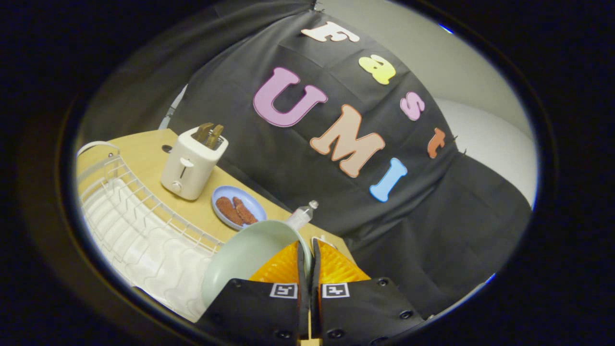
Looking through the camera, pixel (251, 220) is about 47 centimetres away.
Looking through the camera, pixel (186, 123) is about 58 centimetres away.
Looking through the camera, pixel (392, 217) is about 97 centimetres away.
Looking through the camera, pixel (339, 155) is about 78 centimetres away.
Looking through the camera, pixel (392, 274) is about 81 centimetres away.
